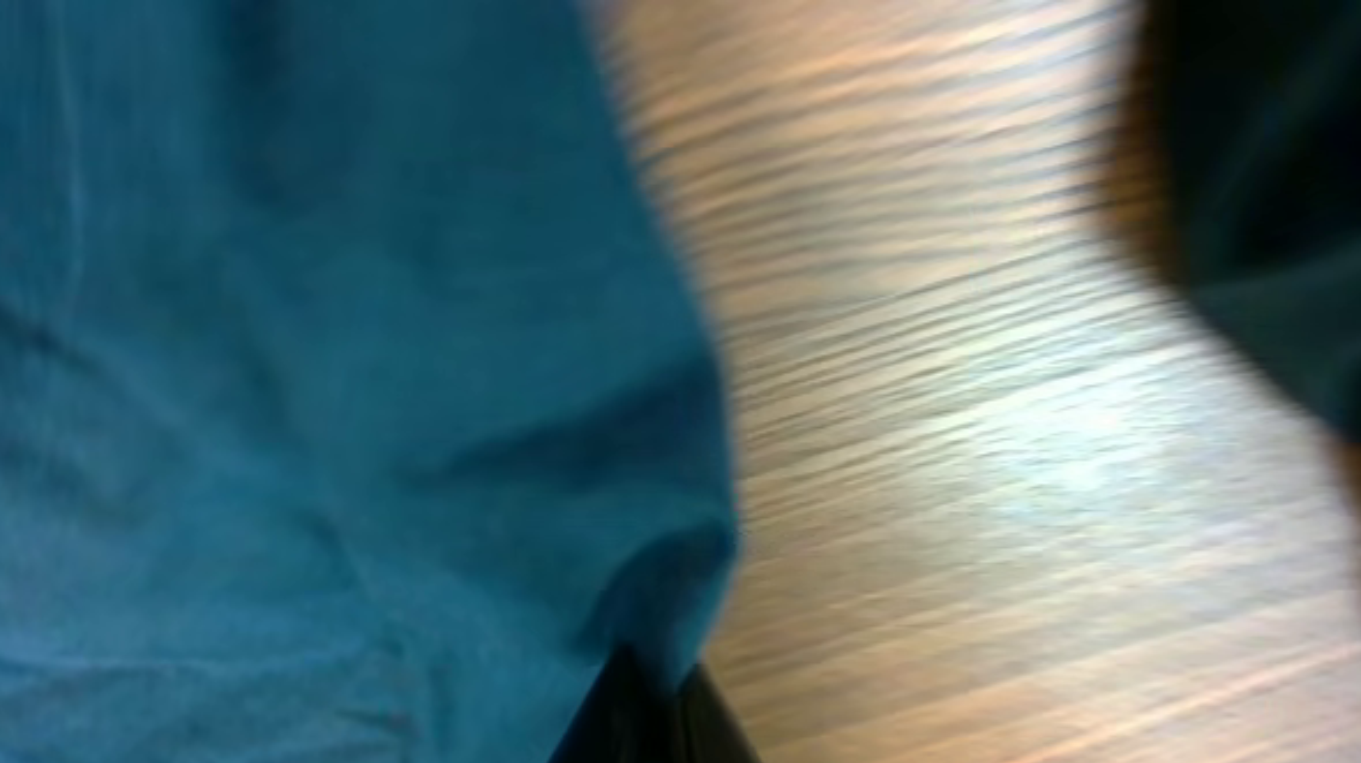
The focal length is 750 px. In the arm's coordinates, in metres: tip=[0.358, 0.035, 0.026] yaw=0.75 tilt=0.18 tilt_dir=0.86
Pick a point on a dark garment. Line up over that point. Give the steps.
Dark garment: at (333, 476)
Going straight down, the gripper lands at: (627, 527)
Error right in the image ≈ -0.046 m
Error up in the image ≈ 0.013 m
Image right, in the arm's axes = (cos(yaw), sin(yaw)) = (cos(0.75), sin(0.75)) = (0.732, 0.682)
Image up, in the arm's axes = (-sin(yaw), cos(yaw)) = (-0.682, 0.732)
Move = error right * image right + error up * image up = -0.046 * (0.732, 0.682) + 0.013 * (-0.682, 0.732) = (-0.043, -0.022) m
Target = tip + move = (0.358, 0.035) + (-0.043, -0.022) = (0.315, 0.013) m
Distance to move = sqrt((-0.043)^2 + (-0.022)^2) = 0.048 m
Already lined up (within 0.02 m)? 0.048 >= 0.02, so no
